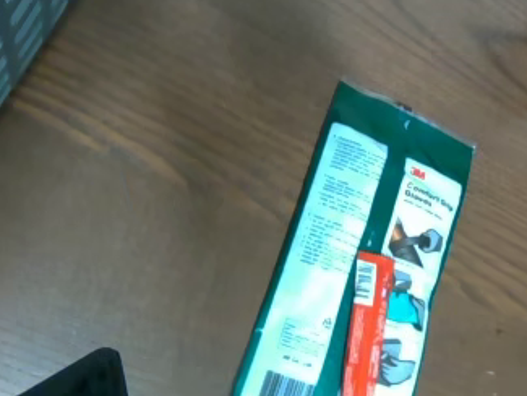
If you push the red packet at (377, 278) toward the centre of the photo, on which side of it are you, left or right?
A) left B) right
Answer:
B)
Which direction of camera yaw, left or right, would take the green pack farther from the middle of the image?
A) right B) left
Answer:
B)
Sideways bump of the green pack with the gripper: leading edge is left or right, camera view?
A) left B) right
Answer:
B)
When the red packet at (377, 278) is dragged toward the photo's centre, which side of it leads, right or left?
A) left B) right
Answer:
A)
